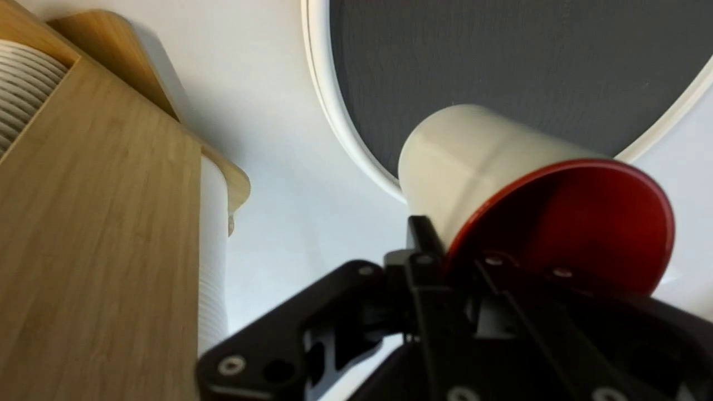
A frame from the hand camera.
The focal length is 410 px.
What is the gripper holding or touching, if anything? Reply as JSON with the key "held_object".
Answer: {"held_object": "white cup with a red inside"}
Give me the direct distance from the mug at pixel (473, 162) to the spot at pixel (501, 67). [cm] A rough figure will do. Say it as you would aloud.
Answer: Twenty-six centimetres
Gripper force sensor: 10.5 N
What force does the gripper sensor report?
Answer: 10.5 N
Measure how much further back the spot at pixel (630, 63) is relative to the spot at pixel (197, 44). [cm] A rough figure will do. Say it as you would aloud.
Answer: Ten centimetres
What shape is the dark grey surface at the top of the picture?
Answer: Round
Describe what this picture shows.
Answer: A black gripper has a cup, white outside and red inside, over a white surface, with a round dark grey item with a white rim behind it and a light wooden object on the left.
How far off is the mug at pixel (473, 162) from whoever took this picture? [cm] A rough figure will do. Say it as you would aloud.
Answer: Fifteen centimetres
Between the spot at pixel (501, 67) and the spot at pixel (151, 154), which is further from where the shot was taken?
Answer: The spot at pixel (501, 67)
